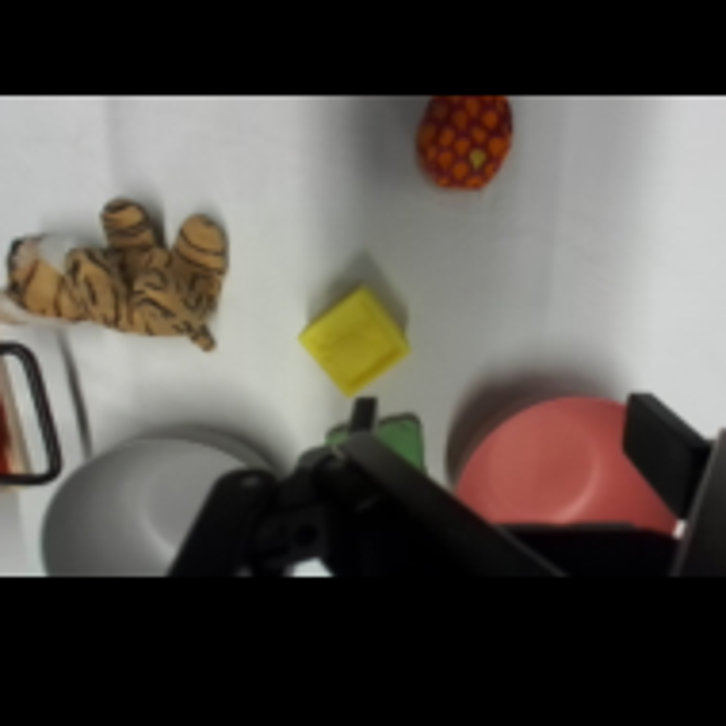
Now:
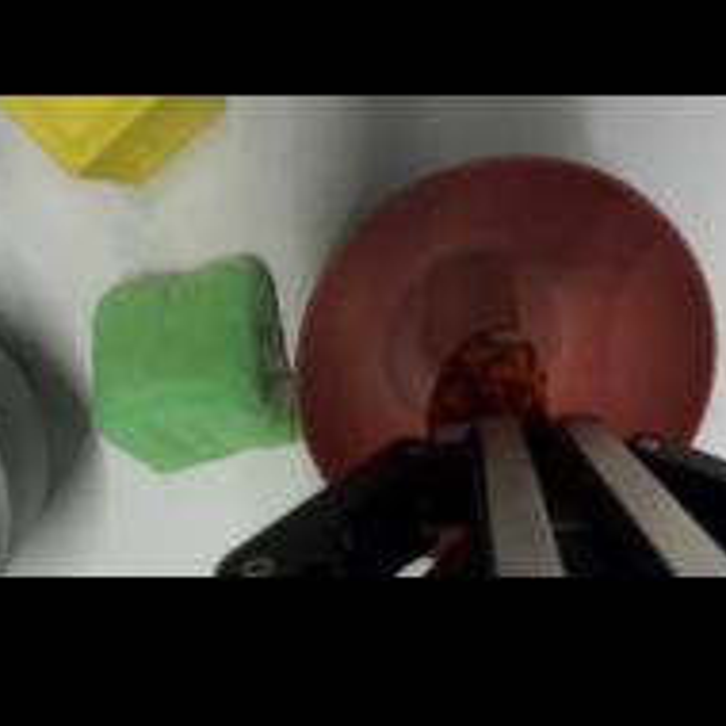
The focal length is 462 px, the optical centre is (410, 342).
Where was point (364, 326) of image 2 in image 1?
[476, 459]
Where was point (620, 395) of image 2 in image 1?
[624, 501]
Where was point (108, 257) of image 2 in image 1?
[328, 413]
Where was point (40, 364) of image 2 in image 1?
[279, 472]
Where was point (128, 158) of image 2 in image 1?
[364, 377]
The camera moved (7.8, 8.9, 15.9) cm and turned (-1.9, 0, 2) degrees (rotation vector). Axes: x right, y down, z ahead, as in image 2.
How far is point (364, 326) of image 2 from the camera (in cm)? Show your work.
Match in image 1: (476, 459)
Lens distortion: small
With the camera's turn undone = (476, 459) rotated by (1.9, 0, -2) degrees = (479, 440)
Parallax in x = 479 - 364 = 115 px
Pixels from centre = 479 - 410 = 69 px
Depth = (focal length * move right - pixels from centre * move ahead) / parallax = (462 * 7.8 - 69 * 15.9) / 115 = (3603.6 - 1097.1) / 115 = 2506.5 / 115 = 21.8 cm
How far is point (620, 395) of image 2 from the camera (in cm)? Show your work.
Match in image 1: (624, 501)
Lens distortion: small
With the camera's turn undone = (624, 501) rotated by (1.9, 0, -2) degrees = (627, 477)
Parallax in y = 477 - 395 = 82 px
Pixels from centre = 477 - 342 = 135 px
Depth = (focal length * move down - pixels from centre * move ahead) / parallax = (462 * 8.9 - 135 * 15.9) / 82 = (4111.8 - 2146.5) / 82 = 1965.3 / 82 = 24.0 cm
